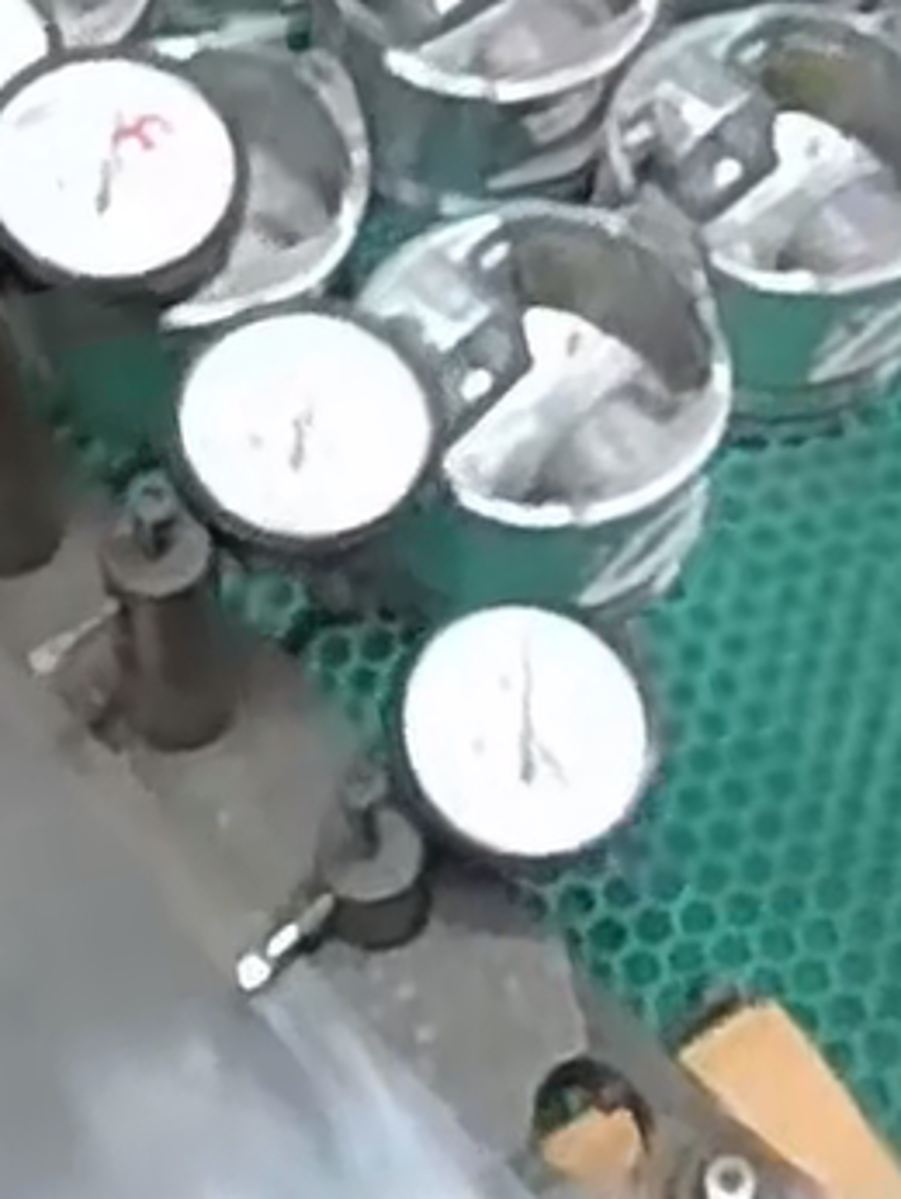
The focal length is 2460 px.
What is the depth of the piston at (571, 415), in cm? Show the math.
Edge pixels: (542, 200), (542, 605)
Real size ≈ 11.2 cm
Size in the image = 605 - 200 = 405 px
Distance = focal length × real size / size in the image = 2460 × 11.2 / 405 = 68.0 cm
